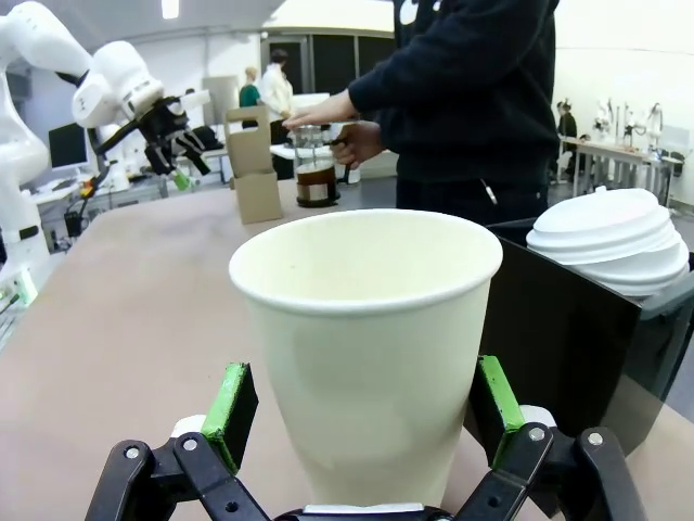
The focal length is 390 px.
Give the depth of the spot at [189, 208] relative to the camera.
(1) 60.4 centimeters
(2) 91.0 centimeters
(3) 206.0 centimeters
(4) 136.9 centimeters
(2)
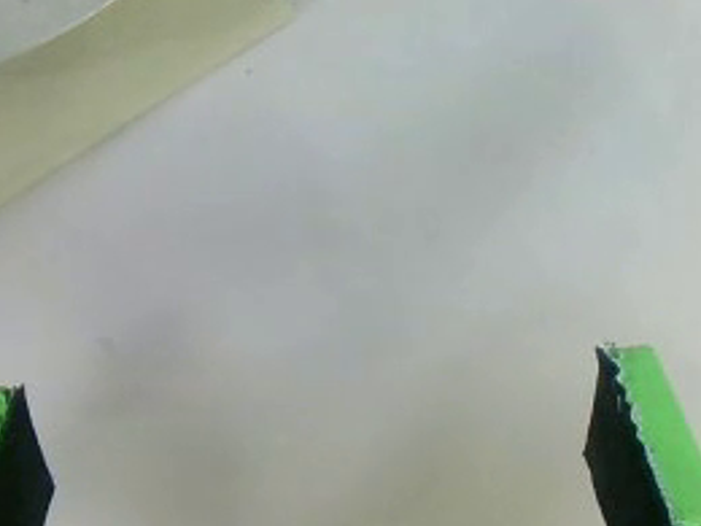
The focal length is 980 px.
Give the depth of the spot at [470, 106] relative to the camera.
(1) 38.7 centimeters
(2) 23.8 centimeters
(2)
